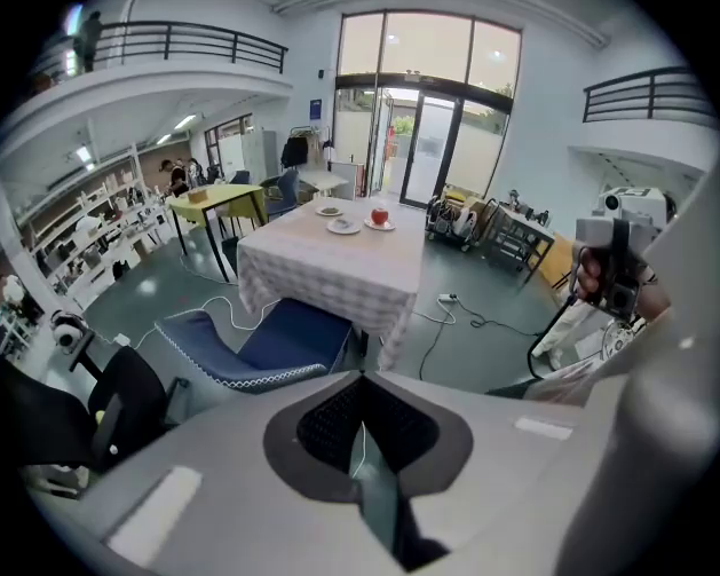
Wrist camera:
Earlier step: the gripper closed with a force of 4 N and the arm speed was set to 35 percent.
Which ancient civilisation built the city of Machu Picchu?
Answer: The Inca civilisation
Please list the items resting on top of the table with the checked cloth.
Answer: Three plates and a round red object
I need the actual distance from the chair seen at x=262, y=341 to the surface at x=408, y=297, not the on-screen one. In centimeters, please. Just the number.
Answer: 60.9
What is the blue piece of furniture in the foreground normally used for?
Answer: Sitting
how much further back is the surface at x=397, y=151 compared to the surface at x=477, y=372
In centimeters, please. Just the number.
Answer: 237.3
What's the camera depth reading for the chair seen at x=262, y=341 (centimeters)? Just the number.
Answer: 65.8
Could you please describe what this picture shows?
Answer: The picture shows a wide-angle view of a bright indoor workspace with a cloth-covered table, several chairs, cables on a green floor, tall glass doors and a railed upper level, with a dark gripper in the foreground.
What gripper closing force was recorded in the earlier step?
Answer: The recorded gripper closing force was 4 N.
